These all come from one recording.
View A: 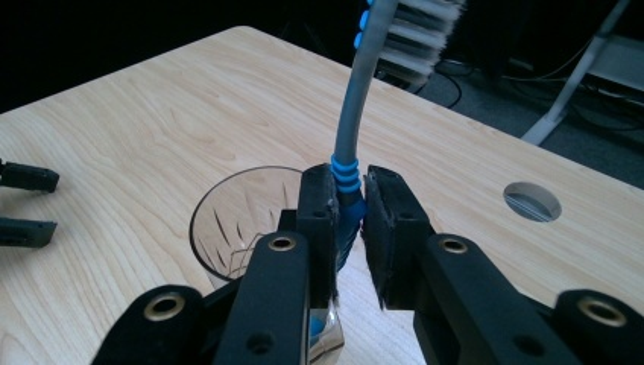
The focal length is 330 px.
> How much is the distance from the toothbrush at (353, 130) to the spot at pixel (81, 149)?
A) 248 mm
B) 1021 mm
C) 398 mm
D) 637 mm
C
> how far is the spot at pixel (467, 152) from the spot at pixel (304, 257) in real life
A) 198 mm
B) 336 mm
B
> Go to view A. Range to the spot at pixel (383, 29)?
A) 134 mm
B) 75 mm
B
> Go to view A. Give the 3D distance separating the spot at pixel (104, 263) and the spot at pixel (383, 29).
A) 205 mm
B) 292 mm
B
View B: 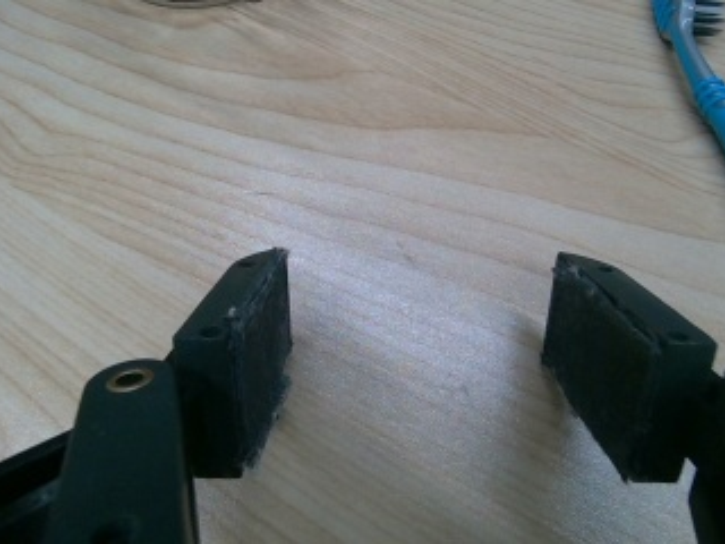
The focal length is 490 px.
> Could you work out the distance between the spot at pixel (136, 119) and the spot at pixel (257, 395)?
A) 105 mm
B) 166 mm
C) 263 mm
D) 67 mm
A
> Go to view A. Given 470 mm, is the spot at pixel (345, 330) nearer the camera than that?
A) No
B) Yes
B
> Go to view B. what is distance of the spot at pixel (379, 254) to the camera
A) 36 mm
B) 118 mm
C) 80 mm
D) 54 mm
B
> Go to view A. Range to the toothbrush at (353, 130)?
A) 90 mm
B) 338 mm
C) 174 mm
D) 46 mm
A
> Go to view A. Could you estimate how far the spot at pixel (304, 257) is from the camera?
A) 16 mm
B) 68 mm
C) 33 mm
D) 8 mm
B
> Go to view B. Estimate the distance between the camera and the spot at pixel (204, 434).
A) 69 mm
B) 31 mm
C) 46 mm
A
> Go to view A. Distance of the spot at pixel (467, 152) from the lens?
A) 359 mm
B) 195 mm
A
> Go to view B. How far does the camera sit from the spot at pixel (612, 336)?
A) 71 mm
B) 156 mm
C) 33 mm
A
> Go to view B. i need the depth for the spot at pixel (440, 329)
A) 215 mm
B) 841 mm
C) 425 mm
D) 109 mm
D
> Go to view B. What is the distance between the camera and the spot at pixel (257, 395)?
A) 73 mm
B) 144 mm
A
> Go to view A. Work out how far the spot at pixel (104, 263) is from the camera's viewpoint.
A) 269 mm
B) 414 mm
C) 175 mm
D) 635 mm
A
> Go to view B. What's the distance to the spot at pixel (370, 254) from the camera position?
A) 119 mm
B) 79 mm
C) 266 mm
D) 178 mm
A
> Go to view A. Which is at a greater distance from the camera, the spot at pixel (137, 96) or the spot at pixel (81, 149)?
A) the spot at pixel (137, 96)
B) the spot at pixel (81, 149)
A
